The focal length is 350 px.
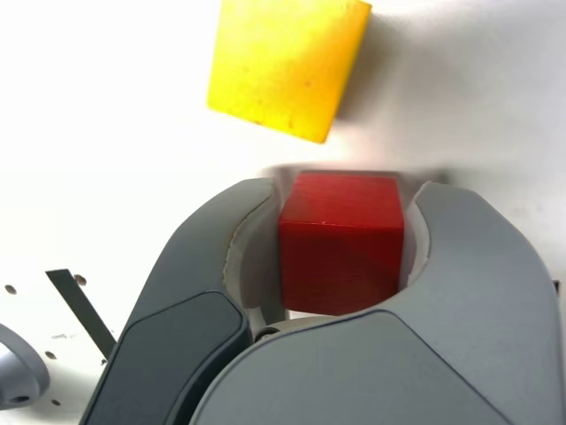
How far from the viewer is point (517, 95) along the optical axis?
0.415 ft

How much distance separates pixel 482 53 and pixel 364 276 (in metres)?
0.090

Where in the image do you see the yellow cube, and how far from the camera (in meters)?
[287,66], 0.099 meters

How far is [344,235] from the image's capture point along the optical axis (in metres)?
0.110

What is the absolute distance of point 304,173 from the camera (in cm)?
15.1

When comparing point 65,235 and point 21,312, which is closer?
point 65,235

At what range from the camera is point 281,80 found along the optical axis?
0.101 metres

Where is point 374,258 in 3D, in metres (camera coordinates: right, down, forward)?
(0.030, 0.015, 0.111)

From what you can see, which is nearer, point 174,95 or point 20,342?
point 174,95

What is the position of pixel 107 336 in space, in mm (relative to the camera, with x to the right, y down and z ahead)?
(-124, 88, 245)

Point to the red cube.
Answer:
[340, 243]

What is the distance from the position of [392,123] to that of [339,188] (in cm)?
3.5

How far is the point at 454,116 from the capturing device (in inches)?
5.29

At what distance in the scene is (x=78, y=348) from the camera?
260 millimetres

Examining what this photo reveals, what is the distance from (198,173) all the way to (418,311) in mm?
130

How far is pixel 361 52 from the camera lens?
0.426ft

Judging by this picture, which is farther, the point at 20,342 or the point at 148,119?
the point at 20,342

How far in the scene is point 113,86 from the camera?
155mm

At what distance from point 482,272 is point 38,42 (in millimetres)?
191
